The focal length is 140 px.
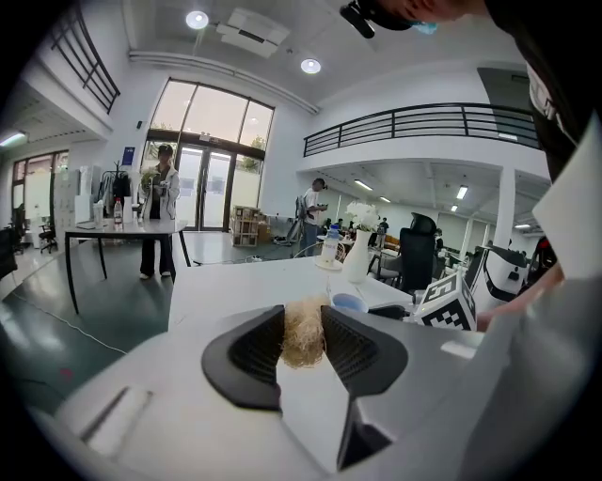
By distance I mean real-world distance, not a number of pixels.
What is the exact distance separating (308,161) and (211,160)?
2904mm

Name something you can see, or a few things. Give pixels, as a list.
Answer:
- straw-coloured scrubber tuft (304, 332)

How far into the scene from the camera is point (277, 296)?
0.380m

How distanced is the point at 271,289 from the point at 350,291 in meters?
0.263

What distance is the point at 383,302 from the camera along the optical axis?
40.8 centimetres

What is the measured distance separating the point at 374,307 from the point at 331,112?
5418 mm

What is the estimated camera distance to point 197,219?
3.466 metres

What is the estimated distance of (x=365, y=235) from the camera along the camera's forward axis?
1.642ft

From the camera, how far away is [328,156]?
3576 millimetres

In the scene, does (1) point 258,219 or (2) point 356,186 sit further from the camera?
(2) point 356,186

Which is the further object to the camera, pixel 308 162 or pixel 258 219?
pixel 308 162

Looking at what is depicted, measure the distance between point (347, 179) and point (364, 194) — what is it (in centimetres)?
159.0

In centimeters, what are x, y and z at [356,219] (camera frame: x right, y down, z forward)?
(19.4, -6.5, 46.8)

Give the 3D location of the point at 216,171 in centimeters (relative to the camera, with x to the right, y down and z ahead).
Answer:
(-232.9, -188.6, 346.1)

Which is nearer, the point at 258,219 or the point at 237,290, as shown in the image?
the point at 237,290

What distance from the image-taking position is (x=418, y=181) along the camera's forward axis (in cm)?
312.8

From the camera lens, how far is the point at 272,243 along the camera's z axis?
3.669 metres

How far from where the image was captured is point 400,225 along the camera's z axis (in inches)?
212.39
